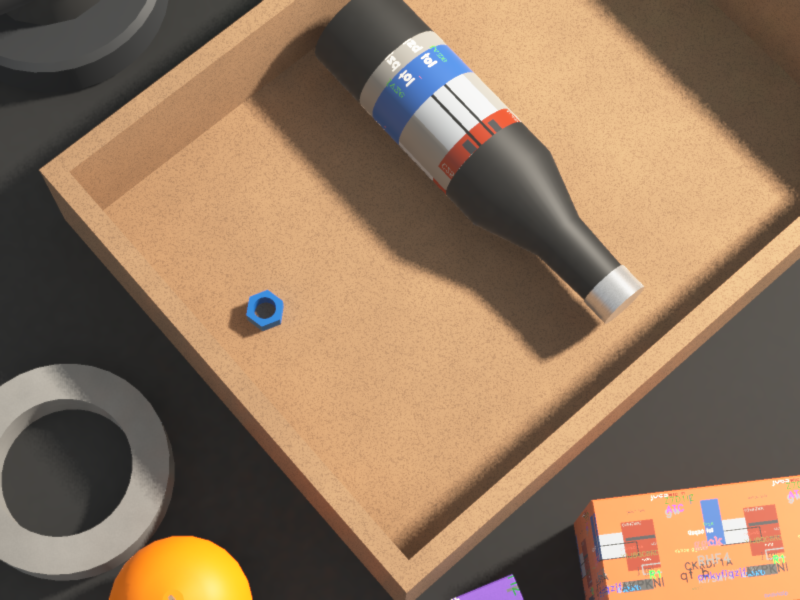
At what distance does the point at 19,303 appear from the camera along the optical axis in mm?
890

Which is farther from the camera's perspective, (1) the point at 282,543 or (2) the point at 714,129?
(2) the point at 714,129

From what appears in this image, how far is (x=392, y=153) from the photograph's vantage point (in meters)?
0.920

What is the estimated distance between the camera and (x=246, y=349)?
881mm

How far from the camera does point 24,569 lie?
0.820 m

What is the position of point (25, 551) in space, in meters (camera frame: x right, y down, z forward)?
(-0.199, 0.134, 0.823)

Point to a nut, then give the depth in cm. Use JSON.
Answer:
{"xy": [257, 301], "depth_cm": 88.2}

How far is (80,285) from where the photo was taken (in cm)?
89.4

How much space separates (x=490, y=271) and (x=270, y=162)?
0.478 ft

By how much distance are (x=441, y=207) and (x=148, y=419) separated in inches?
8.32

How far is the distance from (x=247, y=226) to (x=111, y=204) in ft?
0.266

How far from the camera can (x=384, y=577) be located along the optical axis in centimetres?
80.6

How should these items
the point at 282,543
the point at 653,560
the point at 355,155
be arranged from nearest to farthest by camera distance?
the point at 653,560 → the point at 282,543 → the point at 355,155

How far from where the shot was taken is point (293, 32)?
901mm

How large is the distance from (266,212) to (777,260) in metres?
0.293

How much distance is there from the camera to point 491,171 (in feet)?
2.807

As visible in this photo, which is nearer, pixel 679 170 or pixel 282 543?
pixel 282 543

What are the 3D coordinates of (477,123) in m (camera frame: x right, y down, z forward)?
(0.043, -0.098, 0.862)
